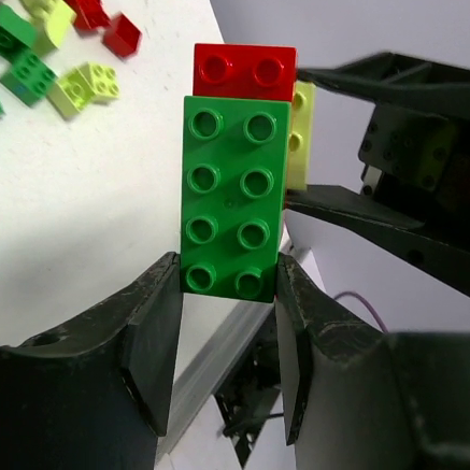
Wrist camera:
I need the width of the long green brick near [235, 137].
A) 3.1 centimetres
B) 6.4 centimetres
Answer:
A) 3.1 centimetres
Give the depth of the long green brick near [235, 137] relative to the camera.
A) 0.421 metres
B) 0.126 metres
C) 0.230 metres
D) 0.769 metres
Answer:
B) 0.126 metres
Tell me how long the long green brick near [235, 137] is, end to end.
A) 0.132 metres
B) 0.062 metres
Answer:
B) 0.062 metres
